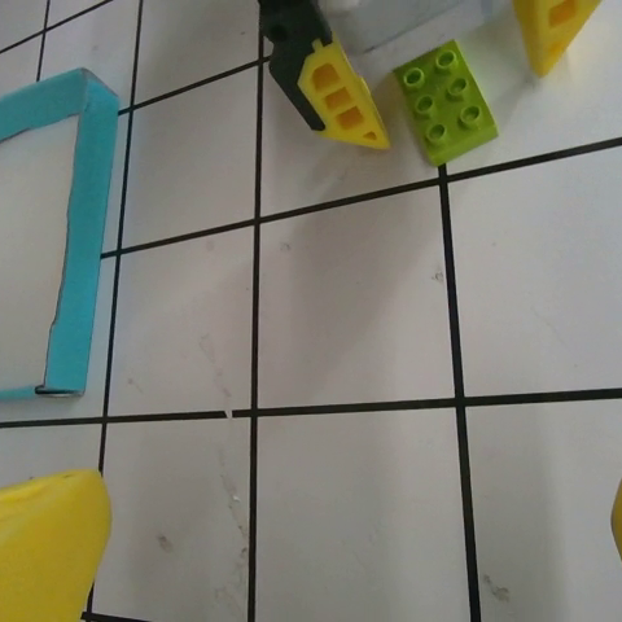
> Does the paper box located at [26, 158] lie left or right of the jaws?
Left.
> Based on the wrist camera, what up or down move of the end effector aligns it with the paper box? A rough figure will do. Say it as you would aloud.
Up by nine millimetres.
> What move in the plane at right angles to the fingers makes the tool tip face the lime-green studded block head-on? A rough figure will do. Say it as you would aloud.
Right by forty-two millimetres; up by fifty millimetres.
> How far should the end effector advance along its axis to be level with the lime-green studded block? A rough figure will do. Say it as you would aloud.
One hundred seventy-four millimetres.
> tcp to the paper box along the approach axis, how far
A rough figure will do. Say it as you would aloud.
Three hundred ten millimetres.
